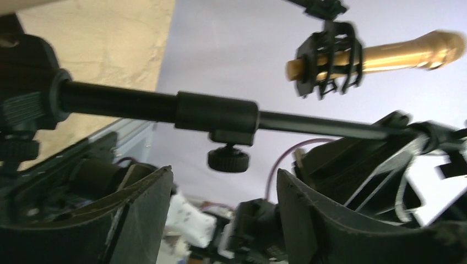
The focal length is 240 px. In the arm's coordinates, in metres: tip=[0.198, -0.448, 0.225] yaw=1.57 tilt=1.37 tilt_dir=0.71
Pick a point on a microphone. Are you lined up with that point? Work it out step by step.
Microphone: at (430, 51)
Where the gripper would land, going straight down: left of the image
Gap right in the image ≈ 0.183 m
Gap up in the image ≈ -0.157 m
Image right, in the arm's axes = (cos(yaw), sin(yaw)) = (cos(1.57), sin(1.57)) = (0.001, 1.000)
Image up, in the arm's axes = (-sin(yaw), cos(yaw)) = (-1.000, 0.001)
Move = gap right · image right + gap up · image up = 0.183 · (0.001, 1.000) + (-0.157) · (-1.000, 0.001) = (0.157, 0.183) m
Goal = tip + move = (0.198, -0.448) + (0.157, 0.183) = (0.355, -0.265) m
Length of the move = √(0.157² + 0.183²) = 0.241 m
Lined up (within 0.02 m)? 0.241 ≥ 0.02, so no
